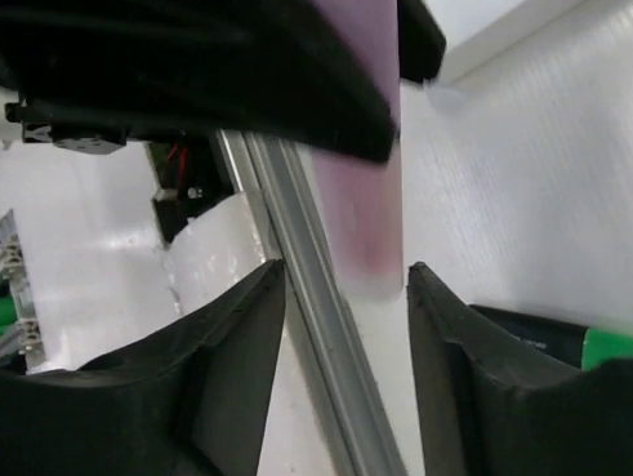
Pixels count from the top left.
the purple highlighter at column 368, row 221 z distance from camera ... 11.9 centimeters
3D distance between point column 175, row 195 and the purple highlighter at column 368, row 221 ... 42.7 centimeters
point column 285, row 361 compared to point column 175, row 195, nearer ... Point column 285, row 361
point column 481, row 396 observed depth ... 6.2 centimeters
point column 288, row 106/point column 473, row 292 closer to camera ... Point column 288, row 106
